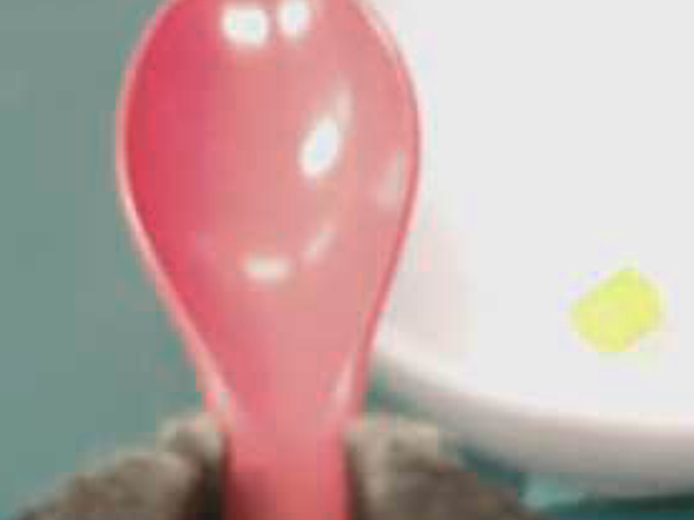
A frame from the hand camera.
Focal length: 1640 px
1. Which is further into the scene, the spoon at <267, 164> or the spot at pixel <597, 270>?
the spot at pixel <597, 270>
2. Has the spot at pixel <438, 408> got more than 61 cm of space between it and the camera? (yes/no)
no
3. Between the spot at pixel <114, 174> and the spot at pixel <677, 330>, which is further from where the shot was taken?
the spot at pixel <114, 174>
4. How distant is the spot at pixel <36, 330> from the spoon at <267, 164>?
20.5 cm
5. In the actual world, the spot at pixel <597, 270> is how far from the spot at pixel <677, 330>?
2.5 cm
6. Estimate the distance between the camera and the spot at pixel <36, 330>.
37.2 cm
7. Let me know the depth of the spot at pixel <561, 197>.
37.3 cm
